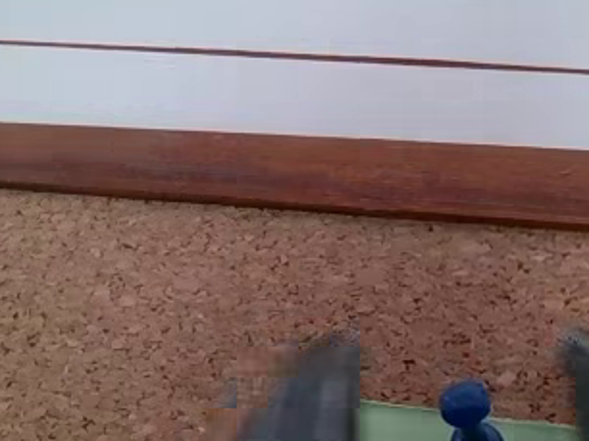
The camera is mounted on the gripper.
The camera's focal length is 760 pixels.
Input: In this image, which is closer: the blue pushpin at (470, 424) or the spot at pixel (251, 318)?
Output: the blue pushpin at (470, 424)
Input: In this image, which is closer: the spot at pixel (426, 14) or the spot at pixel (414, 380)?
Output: the spot at pixel (414, 380)
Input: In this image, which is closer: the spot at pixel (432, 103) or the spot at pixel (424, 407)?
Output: the spot at pixel (424, 407)
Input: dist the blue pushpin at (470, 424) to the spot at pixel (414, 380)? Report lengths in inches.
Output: approximately 0.7 inches
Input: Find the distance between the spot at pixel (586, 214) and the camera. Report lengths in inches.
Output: approximately 5.4 inches
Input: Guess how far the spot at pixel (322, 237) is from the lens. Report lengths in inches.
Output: approximately 5.7 inches
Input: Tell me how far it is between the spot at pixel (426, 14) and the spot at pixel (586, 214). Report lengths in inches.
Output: approximately 3.2 inches
